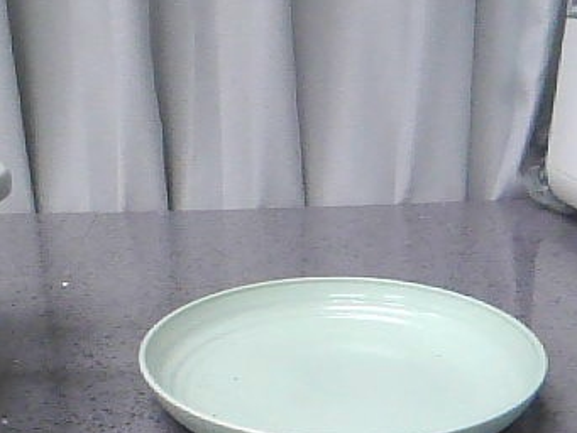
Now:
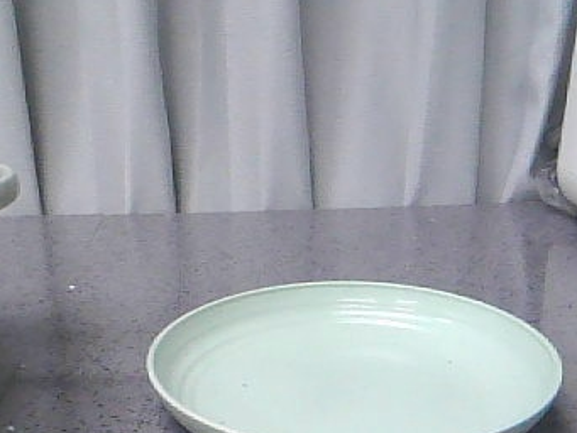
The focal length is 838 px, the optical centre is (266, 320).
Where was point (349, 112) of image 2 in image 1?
[340, 110]
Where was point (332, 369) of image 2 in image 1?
[322, 363]
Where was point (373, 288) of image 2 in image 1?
[362, 283]
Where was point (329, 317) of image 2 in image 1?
[319, 312]
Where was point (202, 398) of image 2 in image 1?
[193, 391]
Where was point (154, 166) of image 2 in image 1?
[147, 164]
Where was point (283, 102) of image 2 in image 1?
[275, 100]
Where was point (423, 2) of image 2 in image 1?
[413, 1]
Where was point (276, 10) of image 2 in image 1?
[267, 10]
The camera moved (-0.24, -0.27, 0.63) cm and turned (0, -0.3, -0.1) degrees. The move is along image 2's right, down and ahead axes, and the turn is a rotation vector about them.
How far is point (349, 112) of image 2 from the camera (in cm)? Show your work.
In image 1: (340, 110)
Lens distortion: small
Without the rotation = (340, 110) rotated by (0, 0.3, 0.1) degrees = (345, 110)
Disparity in x = 345 − 349 = -4 px, too small to triangulate
Depth ≈ 77.7 cm
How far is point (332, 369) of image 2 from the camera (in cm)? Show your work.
In image 1: (322, 363)
Lens distortion: small
Without the rotation = (322, 363) rotated by (0, 0.3, 0.1) degrees = (326, 363)
Disparity in x = 326 − 332 = -6 px, too small to triangulate
Depth ≈ 44.6 cm
